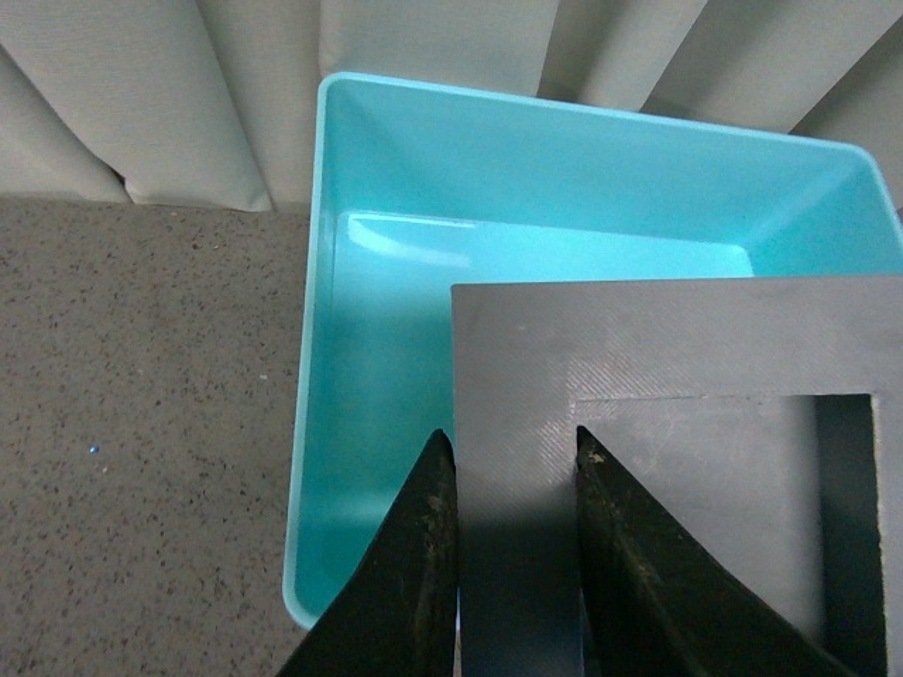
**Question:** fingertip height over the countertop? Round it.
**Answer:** 0.21 meters

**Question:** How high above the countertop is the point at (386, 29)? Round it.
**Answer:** 0.14 meters

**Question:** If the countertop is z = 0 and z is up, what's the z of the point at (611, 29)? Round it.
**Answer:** 0.14 meters

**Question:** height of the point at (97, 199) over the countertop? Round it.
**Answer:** 0.00 meters

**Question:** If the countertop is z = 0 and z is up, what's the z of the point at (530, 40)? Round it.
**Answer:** 0.14 meters

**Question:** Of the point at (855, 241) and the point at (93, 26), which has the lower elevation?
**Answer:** the point at (855, 241)

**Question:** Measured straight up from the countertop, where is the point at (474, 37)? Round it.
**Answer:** 0.14 meters

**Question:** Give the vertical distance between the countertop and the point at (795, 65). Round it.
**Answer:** 0.14 meters

